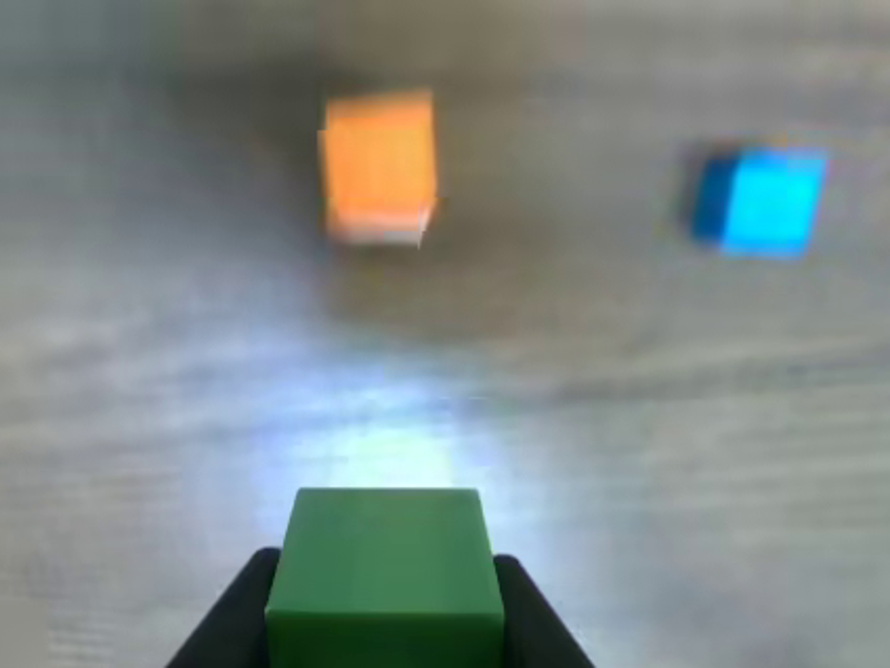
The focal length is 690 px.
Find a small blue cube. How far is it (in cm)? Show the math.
Position in the image: (760, 200)
Edges: (689, 194), (817, 204)
Size in the image = √((817 − 689)² + (204 − 194)²) = 128 px
Actual size ≈ 4.0 cm
Distance = focal length × actual size ÷ size in the image = 690 × 4.0 ÷ 128 = 21.6 cm
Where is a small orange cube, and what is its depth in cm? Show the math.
Position in the image: (383, 158)
Edges: (322, 173), (437, 165)
Size in the image = √((437 − 322)² + (173 − 165)²) = 115 px
Actual size ≈ 3.2 cm
Distance = focal length × actual size ÷ size in the image = 690 × 3.2 ÷ 115 = 19.2 cm
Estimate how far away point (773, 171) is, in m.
0.211
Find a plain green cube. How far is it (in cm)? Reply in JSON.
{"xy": [385, 574], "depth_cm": 8.1}
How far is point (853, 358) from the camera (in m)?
0.248
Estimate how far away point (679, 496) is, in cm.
26.2
